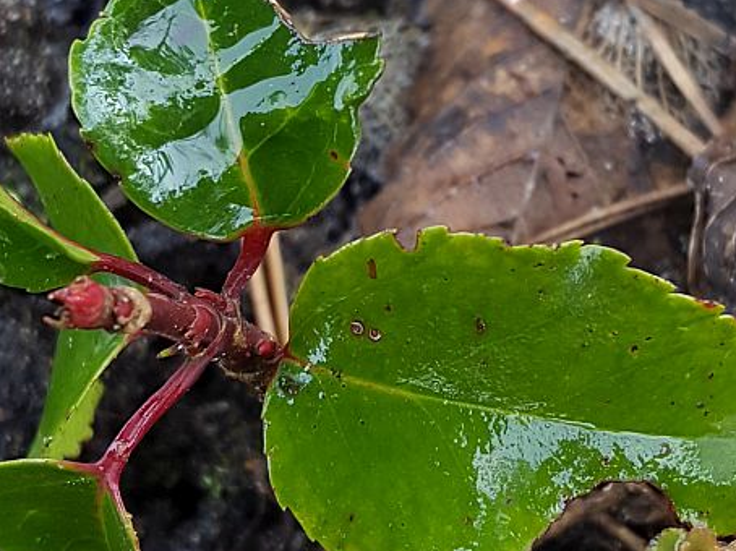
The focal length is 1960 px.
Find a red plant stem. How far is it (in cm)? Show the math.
Position in the image: (149, 418)
Endpoints: (98, 477), (214, 345)
Apparent size = sqrt((214 - 98)^2 + (477 - 345)^2) = 176 px
Real size ≈ 1.3 cm
Depth = focal length * real size / apparent size = 1960 * 1.3 / 176 = 14.5 cm
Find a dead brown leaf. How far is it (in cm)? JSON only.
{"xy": [529, 93], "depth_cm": 19.1}
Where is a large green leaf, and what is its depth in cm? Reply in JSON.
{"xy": [522, 404], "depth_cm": 14.5}
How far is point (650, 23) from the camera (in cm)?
19.5
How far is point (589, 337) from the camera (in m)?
0.143
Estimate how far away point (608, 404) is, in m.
0.144
